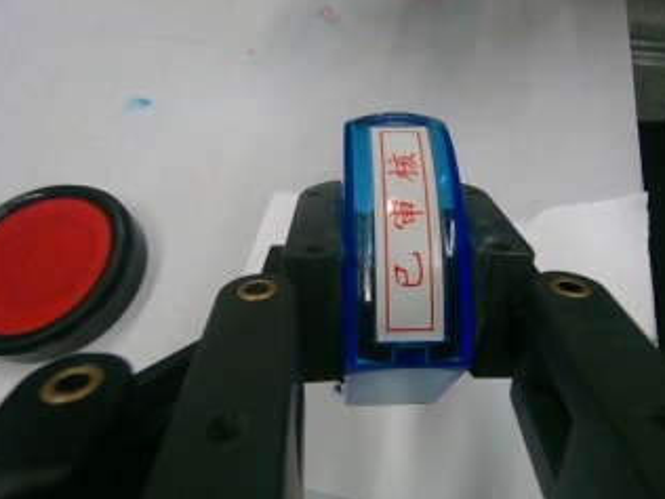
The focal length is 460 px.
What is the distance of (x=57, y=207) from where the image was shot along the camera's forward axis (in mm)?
182

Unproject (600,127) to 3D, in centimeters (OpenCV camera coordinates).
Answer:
(11.5, -5.2, 18.6)

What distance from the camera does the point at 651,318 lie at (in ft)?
0.478

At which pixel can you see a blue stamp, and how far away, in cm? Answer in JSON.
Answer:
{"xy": [405, 255], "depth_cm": 8.7}

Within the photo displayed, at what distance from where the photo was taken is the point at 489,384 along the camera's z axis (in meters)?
0.144

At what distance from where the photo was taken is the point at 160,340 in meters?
0.165

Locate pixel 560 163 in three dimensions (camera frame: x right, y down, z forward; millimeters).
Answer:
(94, -35, 180)

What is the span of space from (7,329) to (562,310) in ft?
0.564

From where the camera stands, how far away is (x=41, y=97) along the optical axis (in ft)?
0.765

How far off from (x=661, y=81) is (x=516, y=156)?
116.3 cm

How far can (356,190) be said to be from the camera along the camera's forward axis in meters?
0.093

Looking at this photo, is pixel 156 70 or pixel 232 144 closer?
pixel 232 144

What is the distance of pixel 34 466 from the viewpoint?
0.050m

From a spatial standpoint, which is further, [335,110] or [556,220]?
[335,110]

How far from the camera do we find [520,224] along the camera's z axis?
16.9 centimetres

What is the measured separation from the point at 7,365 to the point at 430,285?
0.159 m

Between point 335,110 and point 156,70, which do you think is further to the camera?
point 156,70

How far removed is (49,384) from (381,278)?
5.4 cm
